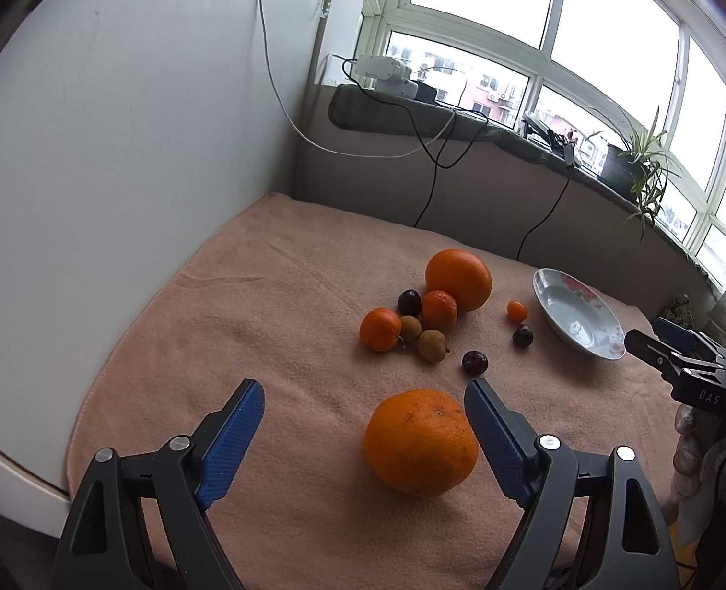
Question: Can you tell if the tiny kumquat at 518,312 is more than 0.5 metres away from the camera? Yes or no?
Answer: No.

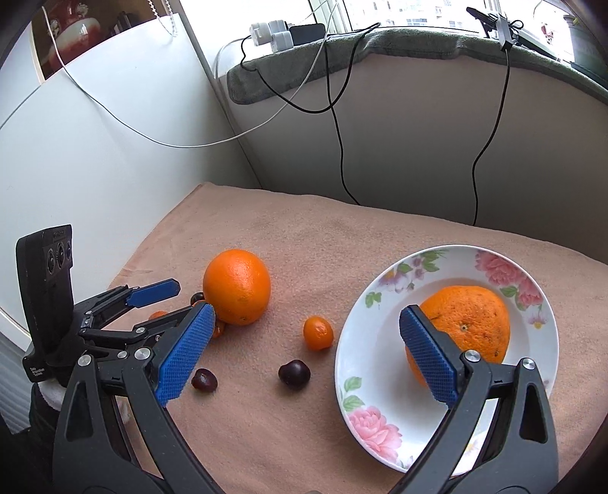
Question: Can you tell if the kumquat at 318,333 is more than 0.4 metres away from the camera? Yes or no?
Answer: No.

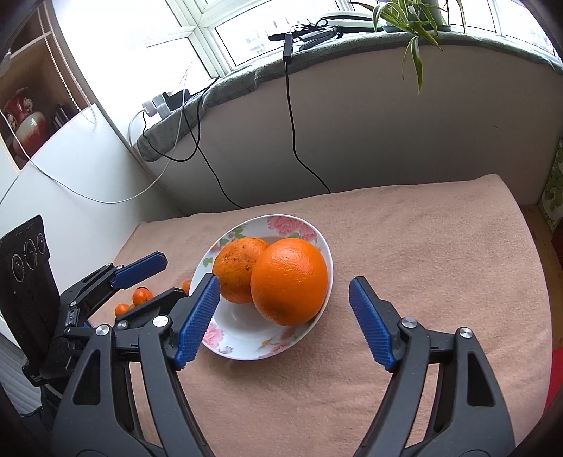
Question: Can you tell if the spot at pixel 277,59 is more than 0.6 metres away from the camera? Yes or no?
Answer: No.

